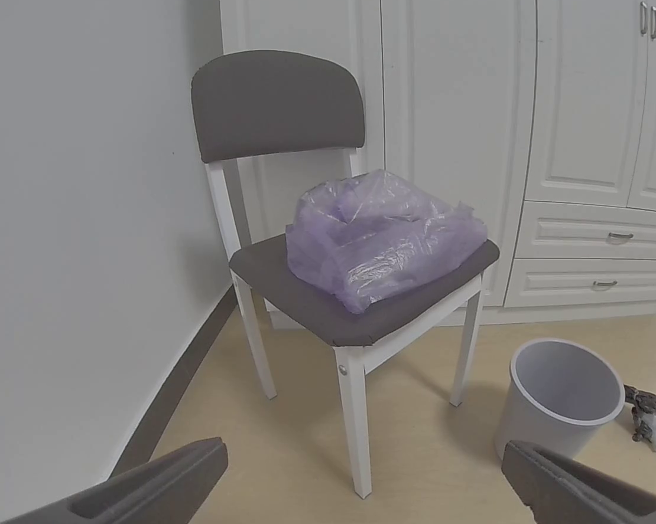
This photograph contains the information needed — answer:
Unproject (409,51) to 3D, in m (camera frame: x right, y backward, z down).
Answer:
(0.184, -0.651, -0.518)

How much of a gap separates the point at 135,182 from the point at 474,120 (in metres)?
0.862

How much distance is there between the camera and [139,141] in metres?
0.709

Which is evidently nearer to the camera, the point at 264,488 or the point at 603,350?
the point at 264,488

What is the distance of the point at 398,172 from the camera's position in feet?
2.565

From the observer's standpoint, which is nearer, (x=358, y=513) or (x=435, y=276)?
(x=435, y=276)

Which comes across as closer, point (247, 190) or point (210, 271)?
point (247, 190)

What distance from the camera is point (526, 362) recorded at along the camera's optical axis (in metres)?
0.532

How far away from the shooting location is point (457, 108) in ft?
2.271

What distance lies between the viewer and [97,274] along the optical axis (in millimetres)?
574

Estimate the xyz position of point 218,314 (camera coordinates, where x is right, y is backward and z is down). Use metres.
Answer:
(-0.401, -1.081, 0.184)

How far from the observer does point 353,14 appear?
2.063 ft

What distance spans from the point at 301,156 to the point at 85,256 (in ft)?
1.817

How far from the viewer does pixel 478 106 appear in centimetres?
68.0

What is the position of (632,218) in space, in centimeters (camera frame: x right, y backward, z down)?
(98.4, -71.1, -17.3)

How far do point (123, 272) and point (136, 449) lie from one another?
41.1 centimetres

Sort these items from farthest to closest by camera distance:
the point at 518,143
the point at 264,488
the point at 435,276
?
the point at 518,143 → the point at 264,488 → the point at 435,276

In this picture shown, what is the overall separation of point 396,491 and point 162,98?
115.4cm

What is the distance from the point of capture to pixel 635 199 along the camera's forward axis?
27.09 inches

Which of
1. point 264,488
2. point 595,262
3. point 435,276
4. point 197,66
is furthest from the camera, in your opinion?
point 197,66

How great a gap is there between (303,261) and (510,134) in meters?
0.677

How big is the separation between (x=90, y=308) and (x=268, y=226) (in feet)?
1.652

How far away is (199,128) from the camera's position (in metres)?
0.503
